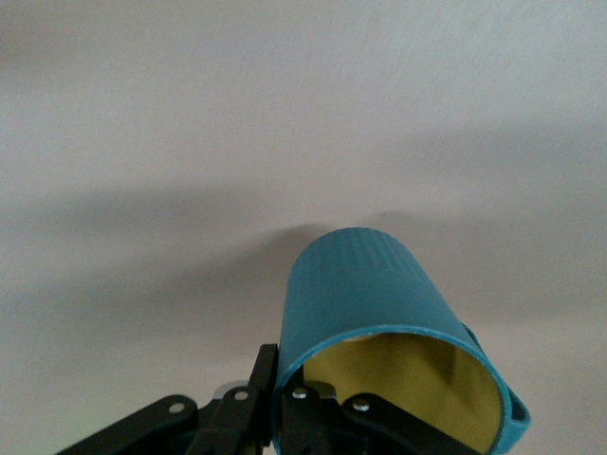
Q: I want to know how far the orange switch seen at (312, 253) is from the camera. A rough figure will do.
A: I don't see the orange switch anywhere in the frame.
Q: Where along the depth axis is the teal cup seen at (365, 285), counting from the camera? A rough figure will do.
A: approx. 6 inches
Q: Roughly how far is the point at (178, 304) from the point at (82, 320) in the actual scene? A rough figure will do.
A: approx. 3 inches
